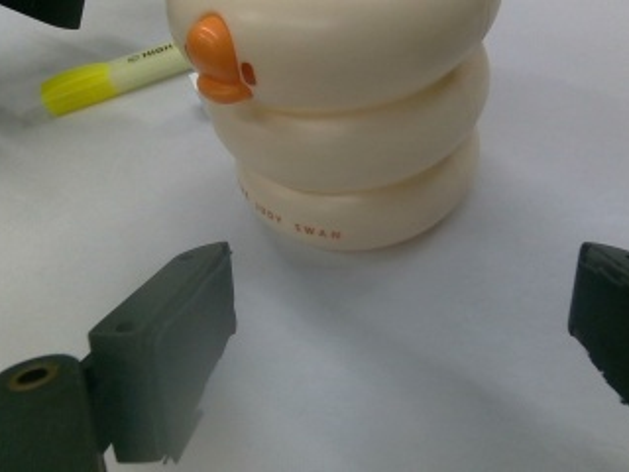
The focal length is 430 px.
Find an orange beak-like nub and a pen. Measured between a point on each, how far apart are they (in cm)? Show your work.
Orange beak-like nub: pixel (211, 52), depth ~ 10.5 cm
Pen: pixel (83, 85), depth ~ 25.4 cm
Gap in the image plane ~ 13.8 cm
Depth gap = 25.4 - 10.5 = 14.9 cm
Distance = sqrt(gap in the image plane**2 + depth gap**2) = sqrt(13.8**2 + 14.9**2) = 20.3 cm
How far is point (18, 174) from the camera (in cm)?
22.5
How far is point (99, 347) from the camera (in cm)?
6.2
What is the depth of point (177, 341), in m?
0.072
